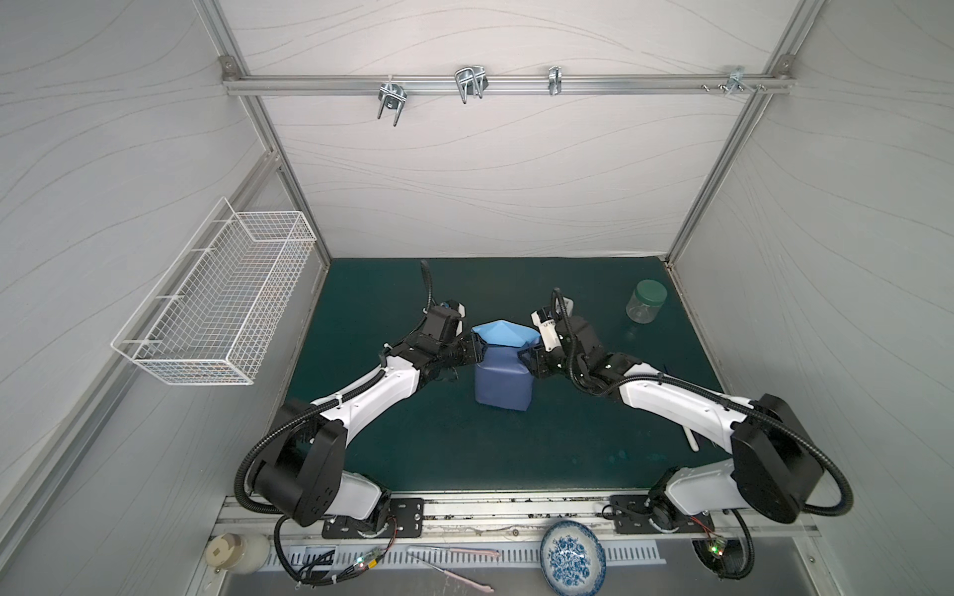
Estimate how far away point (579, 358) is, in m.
0.659
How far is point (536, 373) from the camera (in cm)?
75.7
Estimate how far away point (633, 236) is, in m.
1.215
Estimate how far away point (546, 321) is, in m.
0.764
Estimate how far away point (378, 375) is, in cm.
54.6
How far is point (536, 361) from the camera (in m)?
0.757
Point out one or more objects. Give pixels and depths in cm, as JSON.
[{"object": "green lid clear jar", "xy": [645, 305], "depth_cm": 102.7}]
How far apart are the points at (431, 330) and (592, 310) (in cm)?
58.6
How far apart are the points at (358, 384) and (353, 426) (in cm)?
7.8
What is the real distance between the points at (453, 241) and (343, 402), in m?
0.841
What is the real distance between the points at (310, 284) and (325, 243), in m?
0.144
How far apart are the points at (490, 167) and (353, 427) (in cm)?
77.8
